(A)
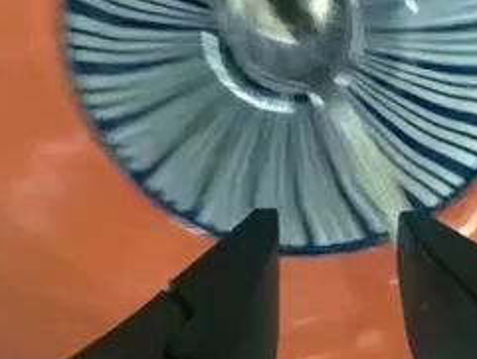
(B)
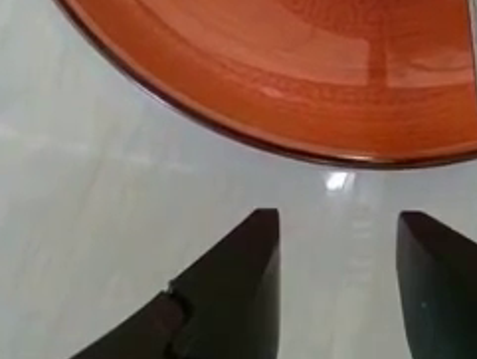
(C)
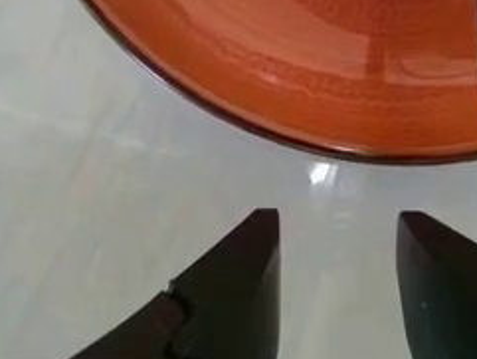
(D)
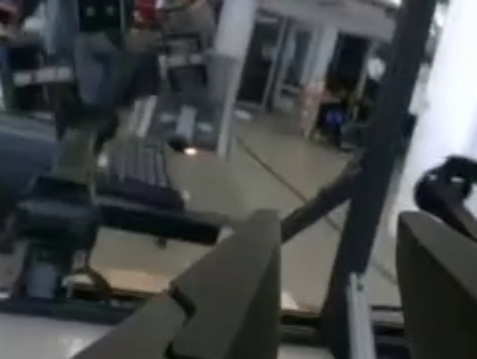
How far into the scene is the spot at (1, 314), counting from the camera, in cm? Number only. 80.0
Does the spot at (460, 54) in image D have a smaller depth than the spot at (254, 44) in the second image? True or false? false
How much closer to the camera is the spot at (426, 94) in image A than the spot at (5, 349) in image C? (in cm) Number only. 5.1
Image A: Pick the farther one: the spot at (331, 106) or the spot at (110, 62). spot at (331, 106)
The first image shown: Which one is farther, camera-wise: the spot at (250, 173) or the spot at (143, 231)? spot at (143, 231)
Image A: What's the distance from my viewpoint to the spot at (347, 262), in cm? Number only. 21.4
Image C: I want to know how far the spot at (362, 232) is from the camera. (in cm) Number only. 23.6
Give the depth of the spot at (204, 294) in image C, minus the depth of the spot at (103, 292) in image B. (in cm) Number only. -16.2
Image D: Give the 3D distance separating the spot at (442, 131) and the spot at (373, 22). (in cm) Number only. 135.1
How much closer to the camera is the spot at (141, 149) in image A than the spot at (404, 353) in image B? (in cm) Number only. 7.2
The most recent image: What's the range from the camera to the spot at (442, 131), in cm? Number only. 443.5
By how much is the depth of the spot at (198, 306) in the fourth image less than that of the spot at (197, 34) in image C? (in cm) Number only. 14.1
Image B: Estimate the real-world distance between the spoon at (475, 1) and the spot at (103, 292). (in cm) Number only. 16.1
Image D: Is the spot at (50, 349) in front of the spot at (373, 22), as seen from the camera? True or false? true
